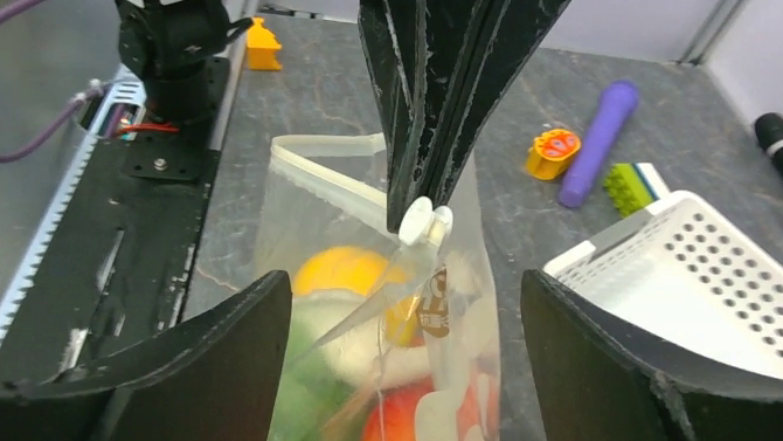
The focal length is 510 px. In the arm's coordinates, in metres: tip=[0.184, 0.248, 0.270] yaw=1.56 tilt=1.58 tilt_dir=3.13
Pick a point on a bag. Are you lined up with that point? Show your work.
Bag: pixel (343, 435)
Where the gripper would land, going straight down: (405, 278)
Offset right in the image ≈ -0.005 m
Offset up in the image ≈ -0.010 m
Image right, in the arm's axes = (cos(yaw), sin(yaw)) = (cos(1.56), sin(1.56)) = (0.011, 1.000)
Image up, in the arm's axes = (-sin(yaw), cos(yaw)) = (-1.000, 0.011)
Move = offset right * image right + offset up * image up = -0.005 * (0.011, 1.000) + (-0.010) * (-1.000, 0.011) = (0.010, -0.005) m
Target = tip + move = (0.184, 0.248) + (0.010, -0.005) = (0.194, 0.243) m
Distance to move = sqrt(0.010^2 + (-0.005)^2) = 0.011 m
Lined up (within 0.02 m)? 0.011 < 0.02, so yes
